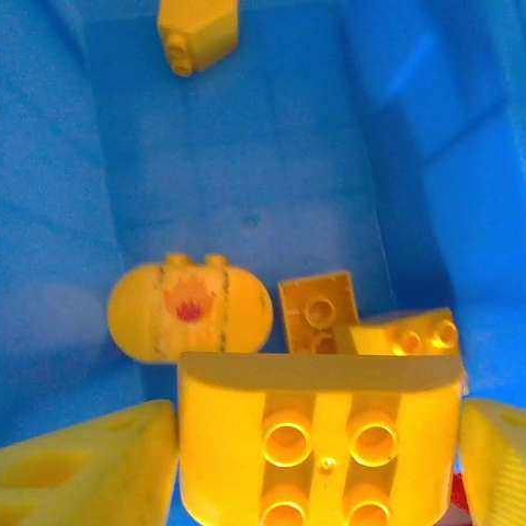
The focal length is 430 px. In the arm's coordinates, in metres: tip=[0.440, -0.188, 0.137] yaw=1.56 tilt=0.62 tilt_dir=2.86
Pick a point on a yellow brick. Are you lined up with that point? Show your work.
Yellow brick: pixel (296, 438)
Where the gripper would land if lowered vertically: (317, 422)
Error right in the image ≈ -0.007 m
Error up in the image ≈ -0.001 m
Image right, in the arm's axes = (cos(yaw), sin(yaw)) = (cos(1.56), sin(1.56)) = (0.011, 1.000)
Image up, in the arm's axes = (-sin(yaw), cos(yaw)) = (-1.000, 0.011)
Move = error right * image right + error up * image up = -0.007 * (0.011, 1.000) + (-0.001) * (-1.000, 0.011) = (0.001, -0.007) m
Goal = tip + move = (0.440, -0.188) + (0.001, -0.007) = (0.441, -0.195) m
Length of the move = sqrt(0.001^2 + (-0.007)^2) = 0.007 m
Lined up (within 0.02 m)? 0.007 < 0.02, so yes
